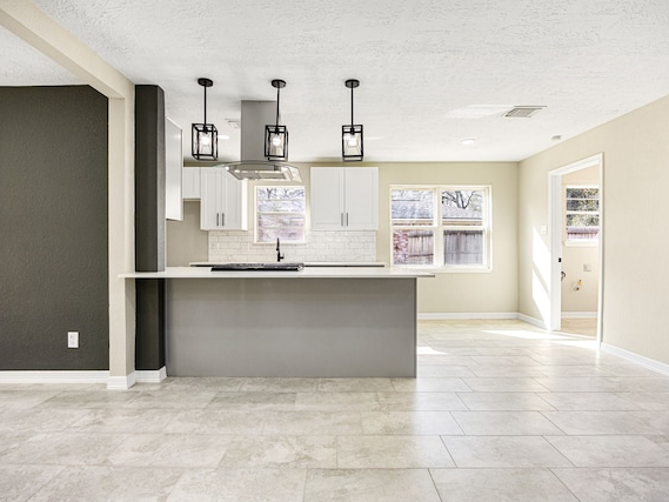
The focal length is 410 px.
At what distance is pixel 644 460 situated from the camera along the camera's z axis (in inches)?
84.4

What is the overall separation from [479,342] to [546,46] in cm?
323

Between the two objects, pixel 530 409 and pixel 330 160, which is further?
pixel 330 160

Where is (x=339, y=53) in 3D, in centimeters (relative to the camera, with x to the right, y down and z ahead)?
(3, -136, 286)

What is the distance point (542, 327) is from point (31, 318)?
19.3ft

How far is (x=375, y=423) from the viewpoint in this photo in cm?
258

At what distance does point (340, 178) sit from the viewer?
6.11m

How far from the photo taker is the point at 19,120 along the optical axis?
134 inches

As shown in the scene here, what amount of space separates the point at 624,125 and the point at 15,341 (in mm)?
5921

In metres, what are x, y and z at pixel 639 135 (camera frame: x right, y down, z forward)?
(2.90, -1.10, 3.97)

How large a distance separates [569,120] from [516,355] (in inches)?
99.4

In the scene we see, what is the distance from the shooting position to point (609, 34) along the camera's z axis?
2.58 m

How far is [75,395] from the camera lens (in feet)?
10.3

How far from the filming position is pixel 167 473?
6.61 ft

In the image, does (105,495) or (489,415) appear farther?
(489,415)

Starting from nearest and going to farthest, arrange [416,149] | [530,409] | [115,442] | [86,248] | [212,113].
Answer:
[115,442] < [530,409] < [86,248] < [212,113] < [416,149]

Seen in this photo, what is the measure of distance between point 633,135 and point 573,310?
131 inches

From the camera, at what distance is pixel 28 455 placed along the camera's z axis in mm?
2189

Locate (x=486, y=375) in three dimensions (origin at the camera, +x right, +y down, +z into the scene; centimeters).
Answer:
(131, 108, 360)

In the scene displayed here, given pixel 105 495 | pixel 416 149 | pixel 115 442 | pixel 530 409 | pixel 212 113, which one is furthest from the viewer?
pixel 416 149

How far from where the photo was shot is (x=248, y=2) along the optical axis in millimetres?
2273

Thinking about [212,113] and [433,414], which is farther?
[212,113]

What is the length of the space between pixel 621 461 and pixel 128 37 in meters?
3.74
